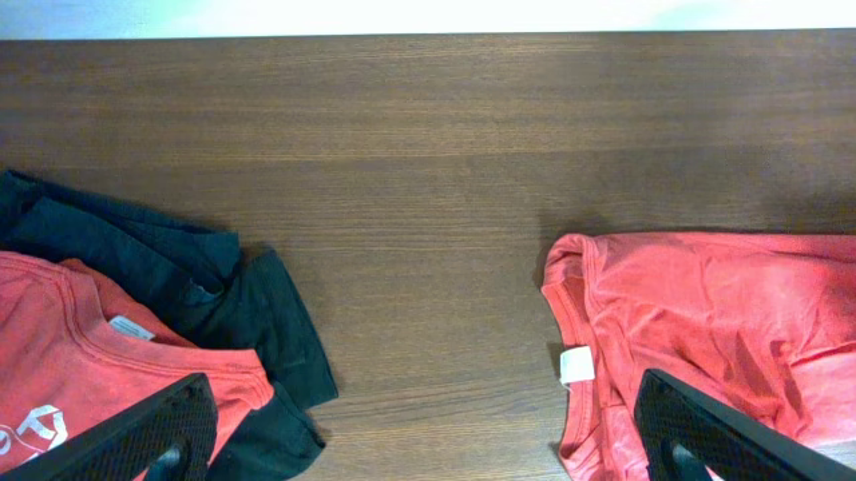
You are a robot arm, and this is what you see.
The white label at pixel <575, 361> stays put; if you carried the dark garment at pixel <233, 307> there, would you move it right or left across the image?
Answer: Right.
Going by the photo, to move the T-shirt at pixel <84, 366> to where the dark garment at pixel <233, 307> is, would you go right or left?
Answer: Right.
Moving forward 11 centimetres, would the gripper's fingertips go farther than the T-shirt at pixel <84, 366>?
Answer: No.
